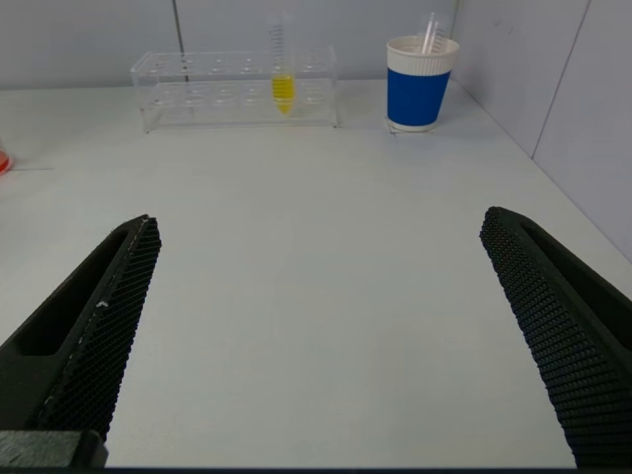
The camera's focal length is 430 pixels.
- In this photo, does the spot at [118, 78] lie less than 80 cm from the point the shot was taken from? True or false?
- True
